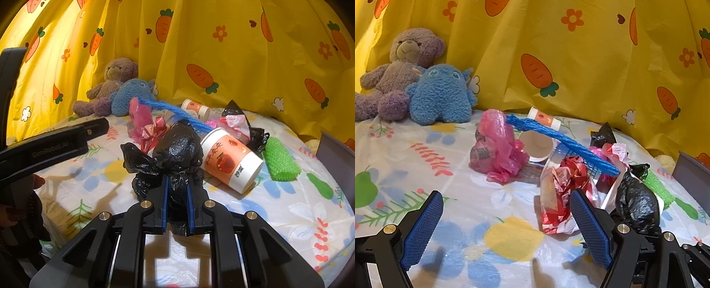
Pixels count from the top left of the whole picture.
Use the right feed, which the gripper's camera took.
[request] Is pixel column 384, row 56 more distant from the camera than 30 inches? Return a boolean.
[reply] False
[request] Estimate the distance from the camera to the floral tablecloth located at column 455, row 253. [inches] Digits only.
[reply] 5.5
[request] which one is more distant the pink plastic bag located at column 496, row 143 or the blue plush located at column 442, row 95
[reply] blue plush
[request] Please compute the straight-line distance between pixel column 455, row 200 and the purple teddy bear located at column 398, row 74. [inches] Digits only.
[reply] 18.5
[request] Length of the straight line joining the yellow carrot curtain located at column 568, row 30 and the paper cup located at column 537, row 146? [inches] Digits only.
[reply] 16.9
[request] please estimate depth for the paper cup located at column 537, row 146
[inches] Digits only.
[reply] 13.3
